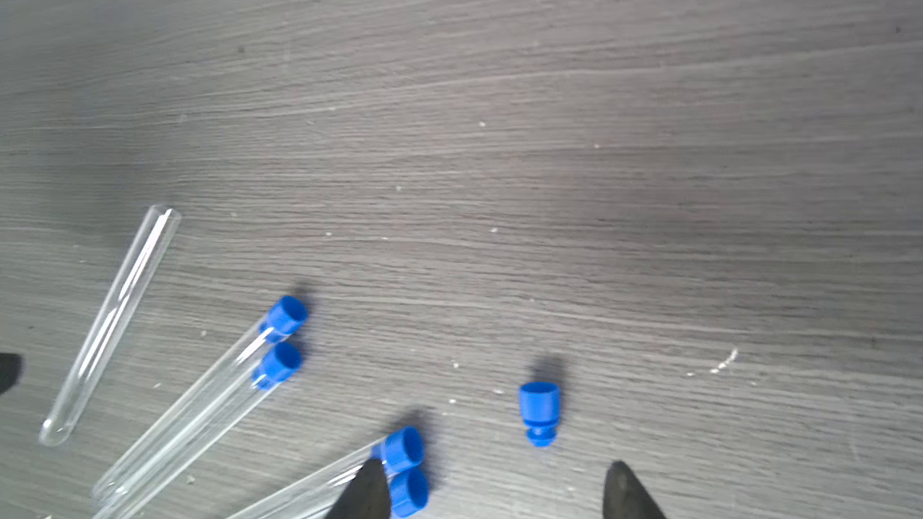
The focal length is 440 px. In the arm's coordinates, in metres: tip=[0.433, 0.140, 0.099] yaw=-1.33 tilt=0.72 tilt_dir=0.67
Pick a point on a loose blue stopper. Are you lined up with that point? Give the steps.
Loose blue stopper: at (541, 411)
Going straight down, the gripper lands at: (588, 406)
Error right in the picture ≈ -0.016 m
Error up in the picture ≈ -0.001 m
Picture right, in the arm's axes = (cos(yaw), sin(yaw)) = (cos(-1.33), sin(-1.33)) = (0.238, -0.971)
Picture up, in the arm's axes = (-sin(yaw), cos(yaw)) = (0.971, 0.238)
Move = error right · picture right + error up · picture up = -0.016 · (0.238, -0.971) + (-0.001) · (0.971, 0.238) = (-0.005, 0.015) m
Target = tip + move = (0.433, 0.140) + (-0.005, 0.015) = (0.428, 0.155) m
Length of the move = √((-0.005)² + 0.015²) = 0.016 m
Lined up (within 0.02 m)? 0.016 < 0.02, so yes
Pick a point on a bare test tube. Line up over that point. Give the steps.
Bare test tube: at (108, 324)
Going straight down, the gripper lands at: (588, 406)
Error right in the picture ≈ -0.304 m
Error up in the picture ≈ 0.025 m
Picture right, in the arm's axes = (cos(yaw), sin(yaw)) = (cos(-1.33), sin(-1.33)) = (0.238, -0.971)
Picture up, in the arm's axes = (-sin(yaw), cos(yaw)) = (0.971, 0.238)
Move = error right · picture right + error up · picture up = -0.304 · (0.238, -0.971) + 0.025 · (0.971, 0.238) = (-0.048, 0.301) m
Target = tip + move = (0.433, 0.140) + (-0.048, 0.301) = (0.385, 0.441) m
Length of the move = √((-0.048)² + 0.301²) = 0.305 m
Lined up already (within 0.02 m)? 0.305 ≥ 0.02, so no
